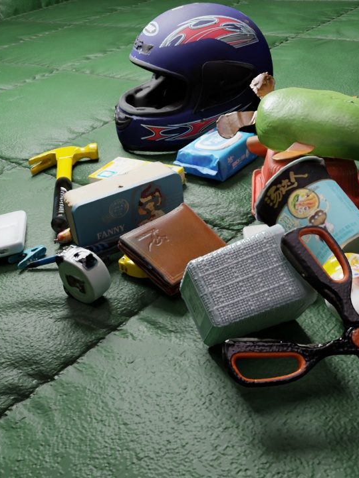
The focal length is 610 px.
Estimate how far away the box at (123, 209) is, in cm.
87.2
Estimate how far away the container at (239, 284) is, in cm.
64.7
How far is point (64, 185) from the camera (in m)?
1.024
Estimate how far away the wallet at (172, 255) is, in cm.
77.8
